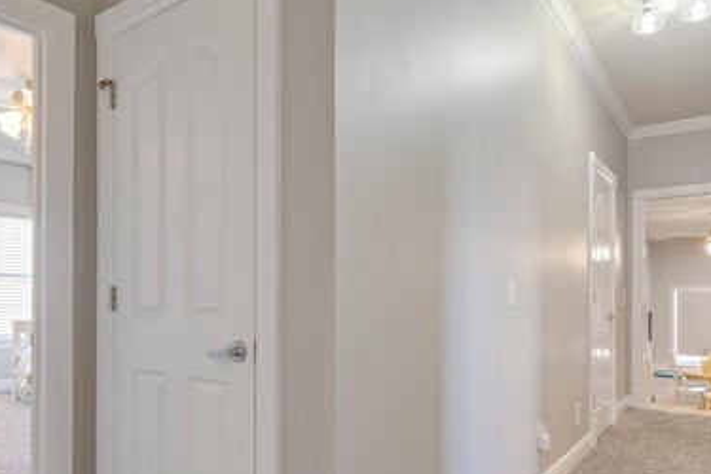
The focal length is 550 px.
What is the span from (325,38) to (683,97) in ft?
14.2

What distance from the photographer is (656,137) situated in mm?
5508

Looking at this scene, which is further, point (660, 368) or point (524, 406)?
point (660, 368)

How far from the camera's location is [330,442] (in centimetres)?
134

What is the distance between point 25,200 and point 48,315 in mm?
5219

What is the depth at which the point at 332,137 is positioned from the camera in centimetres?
143

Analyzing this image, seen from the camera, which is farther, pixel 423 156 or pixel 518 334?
pixel 518 334

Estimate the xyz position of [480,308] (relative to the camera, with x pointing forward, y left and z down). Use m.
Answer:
(2.19, -0.49, 0.29)

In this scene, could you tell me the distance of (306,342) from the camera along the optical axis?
4.62 ft

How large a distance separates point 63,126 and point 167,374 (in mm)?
963

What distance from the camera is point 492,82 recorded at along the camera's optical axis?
2.44 meters

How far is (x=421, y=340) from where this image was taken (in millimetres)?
1761

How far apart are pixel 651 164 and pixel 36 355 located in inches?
215

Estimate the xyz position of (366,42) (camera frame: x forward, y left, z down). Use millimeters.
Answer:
(1577, -26, -518)

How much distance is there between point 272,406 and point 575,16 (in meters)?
3.01

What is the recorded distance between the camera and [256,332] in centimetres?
148

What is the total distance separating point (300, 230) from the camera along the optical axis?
57.1 inches

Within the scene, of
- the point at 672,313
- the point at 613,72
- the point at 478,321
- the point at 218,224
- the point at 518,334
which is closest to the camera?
the point at 218,224

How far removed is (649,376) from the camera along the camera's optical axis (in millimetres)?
5929

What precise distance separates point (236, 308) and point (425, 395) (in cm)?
68

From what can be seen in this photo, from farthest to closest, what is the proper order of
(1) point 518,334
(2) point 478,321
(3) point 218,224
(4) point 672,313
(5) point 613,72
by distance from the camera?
(4) point 672,313 → (5) point 613,72 → (1) point 518,334 → (2) point 478,321 → (3) point 218,224

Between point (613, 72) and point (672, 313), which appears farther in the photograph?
point (672, 313)

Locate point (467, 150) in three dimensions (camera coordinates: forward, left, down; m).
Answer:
(2.16, -0.42, -0.31)
